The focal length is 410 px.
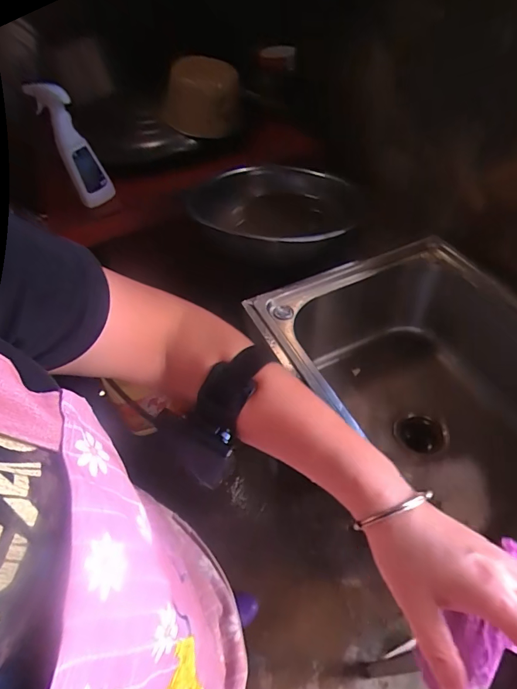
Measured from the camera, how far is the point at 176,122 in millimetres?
1157

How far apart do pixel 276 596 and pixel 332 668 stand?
0.726 feet

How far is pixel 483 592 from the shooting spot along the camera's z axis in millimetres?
226

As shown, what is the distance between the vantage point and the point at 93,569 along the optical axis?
0.177 metres

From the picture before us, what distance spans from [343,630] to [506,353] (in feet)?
2.711

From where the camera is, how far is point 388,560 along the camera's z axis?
0.257 m

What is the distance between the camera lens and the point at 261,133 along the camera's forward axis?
128.3 centimetres

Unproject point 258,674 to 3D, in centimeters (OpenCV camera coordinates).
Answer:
(0.1, 83.5, 102.9)

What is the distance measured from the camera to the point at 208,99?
40.01 inches

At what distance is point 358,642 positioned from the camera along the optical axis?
104.3 cm

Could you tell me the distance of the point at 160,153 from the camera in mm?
1100

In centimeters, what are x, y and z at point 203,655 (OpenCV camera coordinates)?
(-3.4, 19.2, 25.1)

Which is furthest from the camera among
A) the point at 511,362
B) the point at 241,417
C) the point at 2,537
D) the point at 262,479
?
the point at 262,479

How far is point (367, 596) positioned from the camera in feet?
3.599

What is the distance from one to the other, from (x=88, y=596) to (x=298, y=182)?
1042 millimetres

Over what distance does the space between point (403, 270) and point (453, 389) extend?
0.927 ft

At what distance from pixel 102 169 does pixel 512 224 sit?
0.926 metres

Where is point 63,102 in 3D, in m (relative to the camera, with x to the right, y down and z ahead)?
(-0.418, -0.519, 0.872)

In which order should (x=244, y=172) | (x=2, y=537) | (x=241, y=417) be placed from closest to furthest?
(x=2, y=537), (x=241, y=417), (x=244, y=172)

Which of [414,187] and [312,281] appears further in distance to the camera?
[414,187]

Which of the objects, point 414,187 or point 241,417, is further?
point 414,187

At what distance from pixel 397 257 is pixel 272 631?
104.6cm
